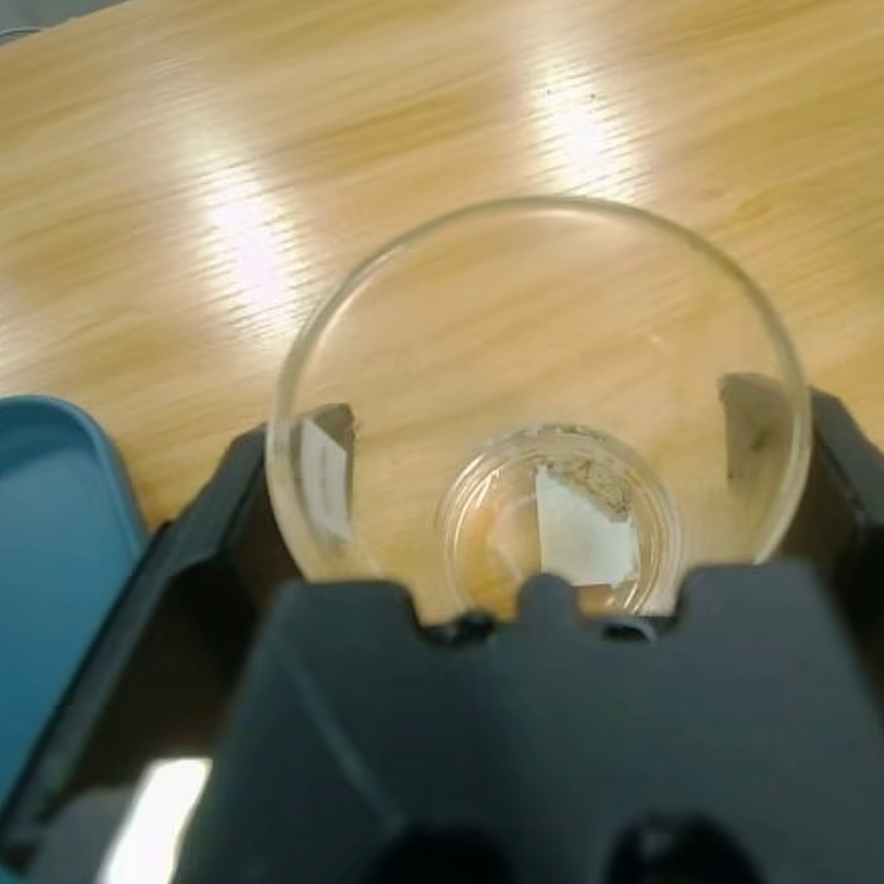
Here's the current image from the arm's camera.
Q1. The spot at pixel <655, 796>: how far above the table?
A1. ~10.3 centimetres

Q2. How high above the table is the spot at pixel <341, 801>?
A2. ~10.3 centimetres

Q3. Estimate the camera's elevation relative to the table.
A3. ~15.1 centimetres

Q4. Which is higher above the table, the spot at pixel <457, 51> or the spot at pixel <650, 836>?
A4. the spot at pixel <650, 836>

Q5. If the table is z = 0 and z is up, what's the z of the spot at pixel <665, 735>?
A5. ~10.1 centimetres

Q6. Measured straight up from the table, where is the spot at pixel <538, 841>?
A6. ~10.4 centimetres

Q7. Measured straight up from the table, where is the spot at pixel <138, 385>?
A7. ~0.0 centimetres

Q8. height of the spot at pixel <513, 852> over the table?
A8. ~10.5 centimetres

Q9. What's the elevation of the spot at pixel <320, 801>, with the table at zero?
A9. ~10.3 centimetres

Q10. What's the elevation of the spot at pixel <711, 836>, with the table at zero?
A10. ~10.3 centimetres

